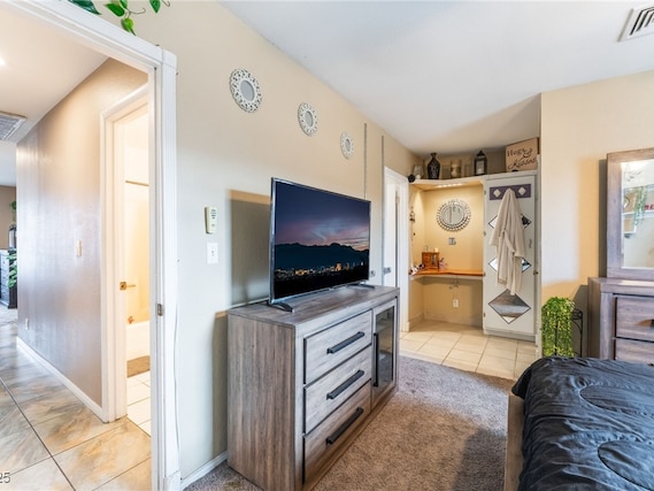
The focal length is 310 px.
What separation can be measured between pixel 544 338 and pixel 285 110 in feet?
8.85

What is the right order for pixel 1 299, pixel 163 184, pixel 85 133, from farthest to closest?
1. pixel 1 299
2. pixel 85 133
3. pixel 163 184

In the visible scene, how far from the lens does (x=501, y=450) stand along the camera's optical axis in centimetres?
185

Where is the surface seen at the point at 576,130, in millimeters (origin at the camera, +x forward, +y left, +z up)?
(2649, -2057, 953)

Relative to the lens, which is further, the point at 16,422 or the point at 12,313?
the point at 12,313

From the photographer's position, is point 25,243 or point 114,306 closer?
point 114,306

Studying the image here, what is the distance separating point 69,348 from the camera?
235 cm

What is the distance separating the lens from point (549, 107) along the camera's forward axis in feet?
8.99

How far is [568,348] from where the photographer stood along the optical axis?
250cm

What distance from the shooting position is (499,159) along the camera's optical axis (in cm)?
437

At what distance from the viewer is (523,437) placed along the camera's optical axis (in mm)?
1213

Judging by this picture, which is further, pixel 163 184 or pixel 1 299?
pixel 1 299

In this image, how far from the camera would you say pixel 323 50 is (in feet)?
6.85

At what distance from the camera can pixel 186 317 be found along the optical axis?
1.52 metres

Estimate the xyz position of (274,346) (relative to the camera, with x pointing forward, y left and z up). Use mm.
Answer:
(1434, 253, -477)

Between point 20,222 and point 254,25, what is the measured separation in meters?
3.27

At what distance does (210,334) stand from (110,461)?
3.11 feet

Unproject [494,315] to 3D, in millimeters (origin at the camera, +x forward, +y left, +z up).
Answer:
(4106, -2168, -912)

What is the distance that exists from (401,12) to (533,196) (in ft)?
9.95

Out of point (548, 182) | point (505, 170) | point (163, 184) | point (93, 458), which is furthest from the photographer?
point (505, 170)

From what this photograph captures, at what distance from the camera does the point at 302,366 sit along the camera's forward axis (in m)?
1.42

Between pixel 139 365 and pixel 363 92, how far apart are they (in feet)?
10.9

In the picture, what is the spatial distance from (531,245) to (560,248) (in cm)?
130
